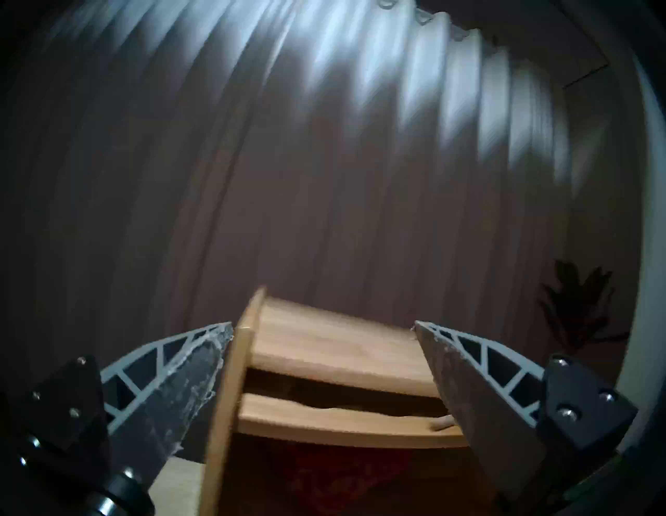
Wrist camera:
> distance from camera to point (543, 122) (centimeters)? Use a full sentence.
The distance from the camera to point (543, 122) is 138.7 cm.
> how far apart point (189, 255) and point (91, 156)
Report lengths in centimeters. Use a full sentence.
Between point (189, 255) and point (91, 156), the distance is 65.6 cm.
> Order point (91, 156) and point (292, 10) by distance to the camera: which is closest? Use a full sentence.
The nearer to the camera, of point (91, 156) and point (292, 10), is point (91, 156).
> Distance, point (258, 490) to point (408, 175) (centimeters)? Use a full sentence.
The actual distance between point (258, 490) and point (408, 175) is close to 125.4 cm.
> Does point (258, 490) or point (471, 91) sit farther from the camera? Use a full sentence.
Of point (258, 490) and point (471, 91), the one sitting further away is point (471, 91).
> I'm checking: point (408, 175) further than 80 cm from the camera?
yep
> Where along the depth axis is point (189, 255), counting from the camera (centimeters)? Use a full sentence.
The range from the camera to point (189, 255) is 98.2 cm.
> I want to know how far point (292, 10) is from point (543, 122). Report lengths in centimeters. Use a full sentence.
The distance of point (292, 10) from point (543, 122) is about 169.7 cm.
